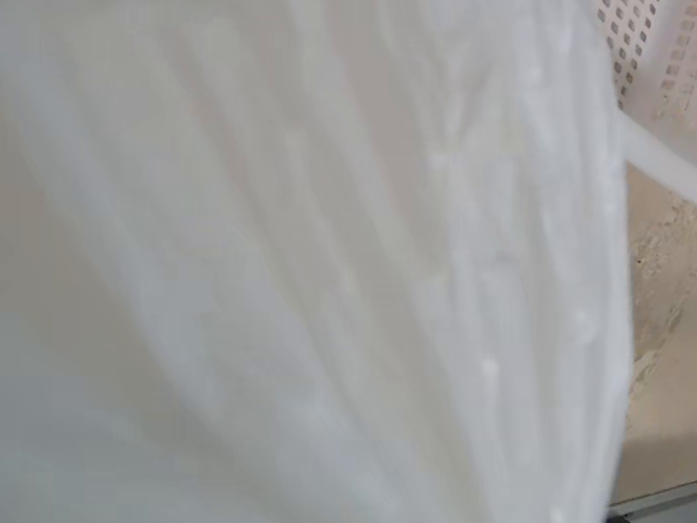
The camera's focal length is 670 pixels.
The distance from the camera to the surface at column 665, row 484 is 0.574 metres.
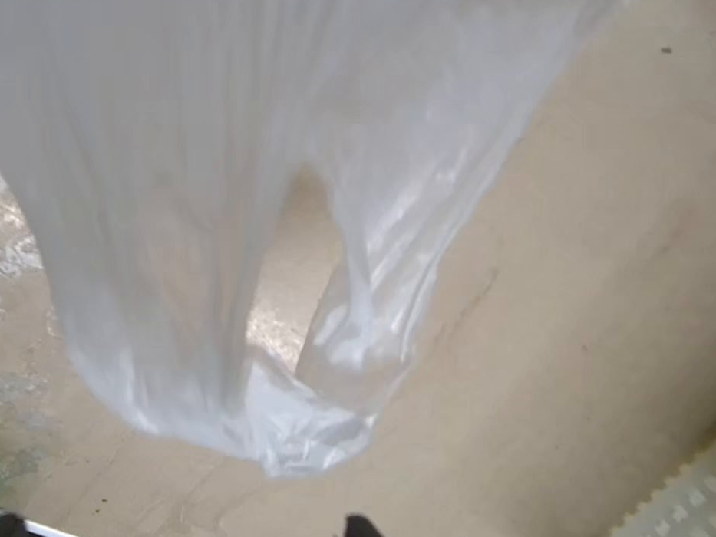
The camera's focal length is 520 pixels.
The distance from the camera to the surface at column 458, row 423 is 0.280 metres.
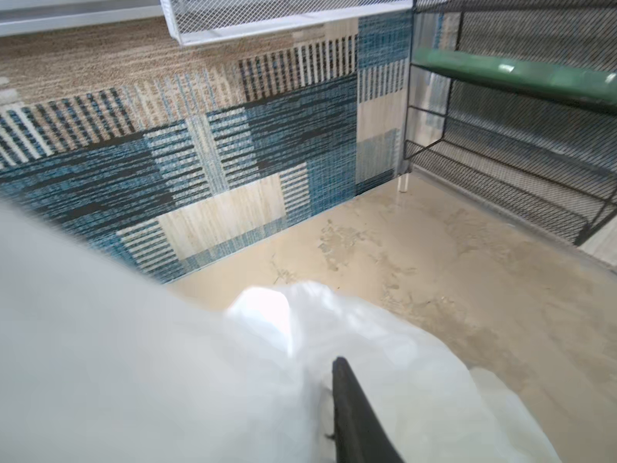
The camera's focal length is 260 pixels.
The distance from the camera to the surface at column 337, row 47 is 0.499 metres.
